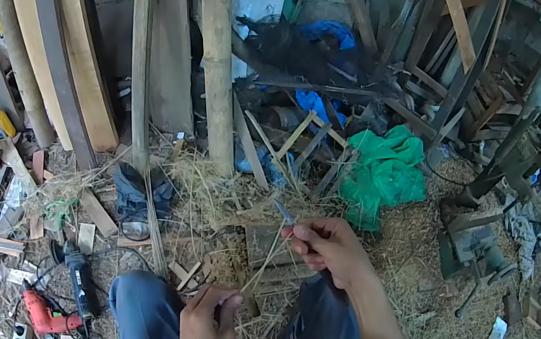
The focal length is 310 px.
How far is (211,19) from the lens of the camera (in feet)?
2.508

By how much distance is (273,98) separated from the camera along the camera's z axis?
1.394 metres

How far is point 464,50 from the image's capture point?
0.867 m

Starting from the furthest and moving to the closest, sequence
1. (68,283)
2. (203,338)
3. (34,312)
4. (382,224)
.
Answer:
(382,224) > (68,283) > (34,312) > (203,338)

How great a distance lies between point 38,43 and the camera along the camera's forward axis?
70.7cm

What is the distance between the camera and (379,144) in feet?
3.234

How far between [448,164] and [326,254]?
44.33 inches

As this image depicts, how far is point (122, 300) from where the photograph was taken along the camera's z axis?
0.433 metres

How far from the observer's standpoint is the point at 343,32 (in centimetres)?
137.9

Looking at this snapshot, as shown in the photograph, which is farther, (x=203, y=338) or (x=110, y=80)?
(x=110, y=80)

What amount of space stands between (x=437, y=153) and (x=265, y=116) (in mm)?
795

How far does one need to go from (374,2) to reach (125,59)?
121.2 cm

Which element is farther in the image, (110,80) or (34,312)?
(110,80)

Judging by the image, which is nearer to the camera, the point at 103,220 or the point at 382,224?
the point at 103,220

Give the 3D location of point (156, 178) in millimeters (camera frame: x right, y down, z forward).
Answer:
(-386, 32, 1011)

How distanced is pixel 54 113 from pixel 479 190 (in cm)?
151.5

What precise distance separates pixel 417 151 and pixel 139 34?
961mm

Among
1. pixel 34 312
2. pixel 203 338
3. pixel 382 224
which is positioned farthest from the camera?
pixel 382 224

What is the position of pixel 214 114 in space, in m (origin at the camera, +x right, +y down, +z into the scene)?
(-0.168, -0.167, 0.928)

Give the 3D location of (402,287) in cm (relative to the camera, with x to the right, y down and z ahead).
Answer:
(45.6, 39.9, 94.0)

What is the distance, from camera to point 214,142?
0.984m

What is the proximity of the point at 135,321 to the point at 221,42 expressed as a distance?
28.30 inches

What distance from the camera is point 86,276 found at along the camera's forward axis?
2.615 ft
